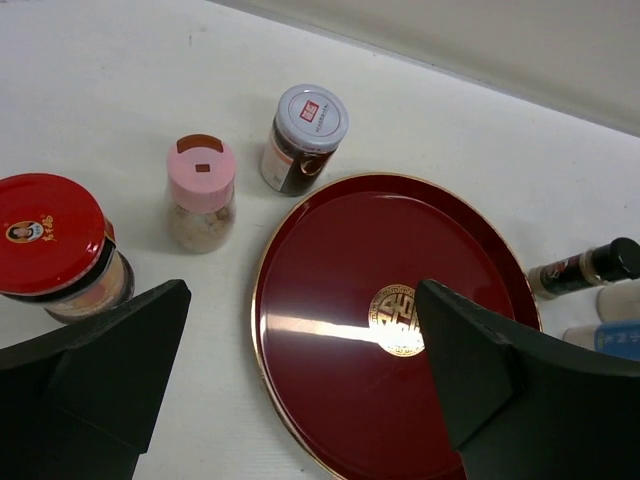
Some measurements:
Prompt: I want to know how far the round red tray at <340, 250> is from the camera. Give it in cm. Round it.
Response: 39 cm

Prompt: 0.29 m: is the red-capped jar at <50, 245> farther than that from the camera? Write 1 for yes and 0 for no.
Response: 0

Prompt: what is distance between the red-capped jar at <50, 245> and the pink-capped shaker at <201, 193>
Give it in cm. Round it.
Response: 9 cm

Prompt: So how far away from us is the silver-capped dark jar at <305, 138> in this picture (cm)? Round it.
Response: 31 cm

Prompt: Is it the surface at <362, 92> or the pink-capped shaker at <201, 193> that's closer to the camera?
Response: the pink-capped shaker at <201, 193>

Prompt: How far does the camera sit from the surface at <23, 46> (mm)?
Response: 369 mm

